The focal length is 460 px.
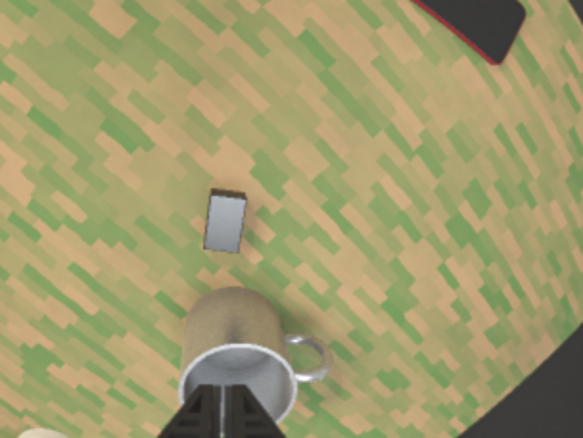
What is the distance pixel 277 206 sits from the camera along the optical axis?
1.241 ft

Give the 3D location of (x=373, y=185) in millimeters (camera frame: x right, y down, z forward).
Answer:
(69, -29, 387)

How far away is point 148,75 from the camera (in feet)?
1.09

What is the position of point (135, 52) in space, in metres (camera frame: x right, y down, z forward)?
(-0.115, -0.132, 0.325)

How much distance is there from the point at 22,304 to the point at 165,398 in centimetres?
16.9

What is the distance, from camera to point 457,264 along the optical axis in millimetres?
422

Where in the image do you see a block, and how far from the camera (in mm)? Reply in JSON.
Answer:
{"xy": [225, 219], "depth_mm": 349}

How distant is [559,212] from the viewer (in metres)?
0.43

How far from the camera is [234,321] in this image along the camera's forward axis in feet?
1.08

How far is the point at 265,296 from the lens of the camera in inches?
15.72

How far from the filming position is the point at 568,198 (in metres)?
0.42

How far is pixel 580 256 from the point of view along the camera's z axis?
0.45 m

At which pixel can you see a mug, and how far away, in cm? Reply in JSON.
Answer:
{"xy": [244, 327], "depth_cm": 32.4}
